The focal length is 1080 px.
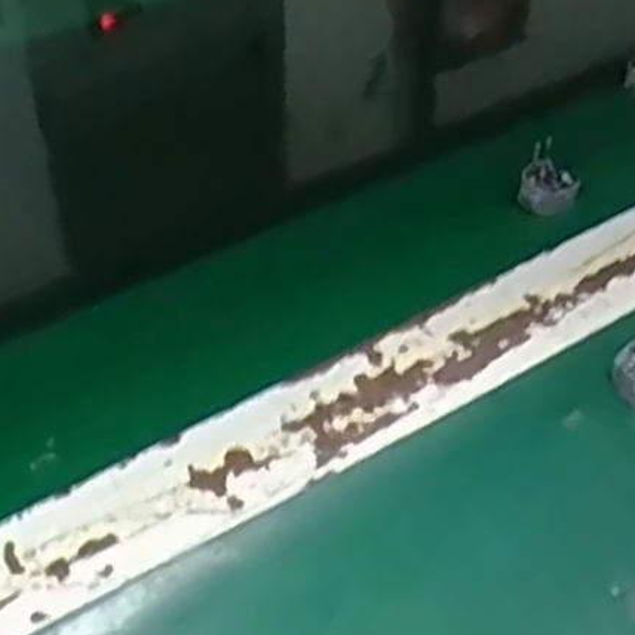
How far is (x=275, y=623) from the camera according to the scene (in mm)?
343

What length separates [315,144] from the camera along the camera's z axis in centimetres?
131.5

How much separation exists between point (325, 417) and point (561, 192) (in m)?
0.185

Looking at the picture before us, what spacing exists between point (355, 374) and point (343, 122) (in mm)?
920

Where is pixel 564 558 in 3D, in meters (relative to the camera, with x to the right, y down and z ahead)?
(0.084, 0.082, 0.364)

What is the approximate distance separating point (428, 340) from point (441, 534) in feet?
0.315

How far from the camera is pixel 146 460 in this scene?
0.396 metres

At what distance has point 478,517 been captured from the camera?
1.224ft

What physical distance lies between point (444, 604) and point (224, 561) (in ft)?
0.239

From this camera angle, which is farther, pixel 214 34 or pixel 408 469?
pixel 214 34

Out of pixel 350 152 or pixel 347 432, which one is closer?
pixel 347 432

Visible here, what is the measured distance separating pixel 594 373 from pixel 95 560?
0.203 m

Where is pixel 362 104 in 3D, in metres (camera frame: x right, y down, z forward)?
(0.054, -0.255, 1.294)

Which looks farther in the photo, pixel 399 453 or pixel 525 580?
pixel 399 453

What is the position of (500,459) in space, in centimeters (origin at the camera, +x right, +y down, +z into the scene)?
(6.7, 5.2, 39.3)

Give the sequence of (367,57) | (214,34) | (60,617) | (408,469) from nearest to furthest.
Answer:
1. (60,617)
2. (408,469)
3. (214,34)
4. (367,57)

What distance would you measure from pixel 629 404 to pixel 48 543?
0.221m

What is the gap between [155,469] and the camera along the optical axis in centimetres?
39.3

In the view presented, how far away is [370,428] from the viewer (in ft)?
1.333

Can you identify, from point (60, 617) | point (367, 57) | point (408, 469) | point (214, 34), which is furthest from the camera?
point (367, 57)

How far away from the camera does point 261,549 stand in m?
0.359

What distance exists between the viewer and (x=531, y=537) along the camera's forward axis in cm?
36.8

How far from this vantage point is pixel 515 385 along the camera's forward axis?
42.2 centimetres
